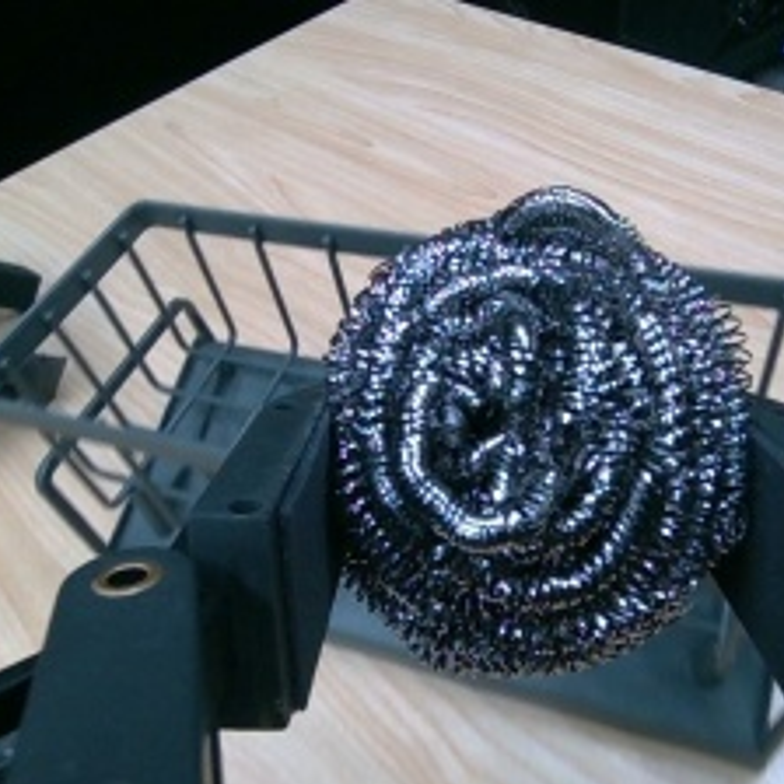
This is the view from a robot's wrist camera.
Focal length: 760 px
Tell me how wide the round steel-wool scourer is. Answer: around 1.8 inches
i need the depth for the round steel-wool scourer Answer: around 3.2 inches
